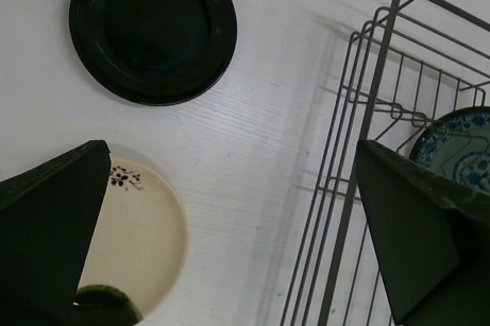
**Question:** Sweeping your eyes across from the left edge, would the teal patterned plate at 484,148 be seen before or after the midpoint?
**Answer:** after

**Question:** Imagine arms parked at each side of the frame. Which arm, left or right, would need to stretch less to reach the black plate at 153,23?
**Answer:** left

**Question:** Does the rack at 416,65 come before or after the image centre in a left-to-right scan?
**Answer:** after

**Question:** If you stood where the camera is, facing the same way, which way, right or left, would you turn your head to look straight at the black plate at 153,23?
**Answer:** left

